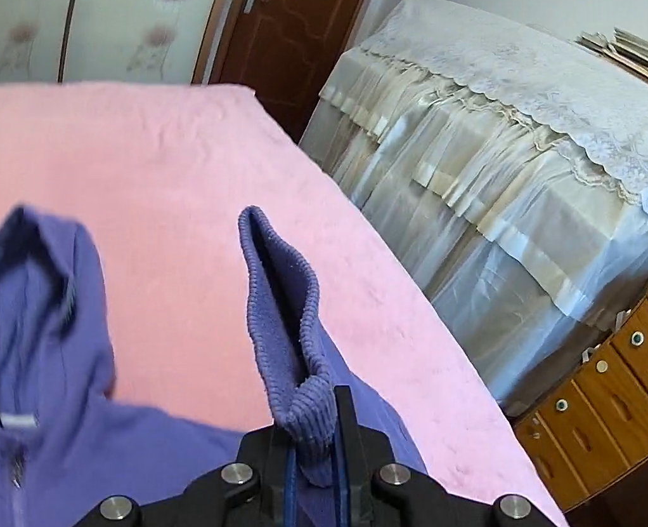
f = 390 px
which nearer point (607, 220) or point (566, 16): point (607, 220)
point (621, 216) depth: 727 millimetres
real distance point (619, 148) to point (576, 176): 164 millimetres
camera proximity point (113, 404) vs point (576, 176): point (113, 404)
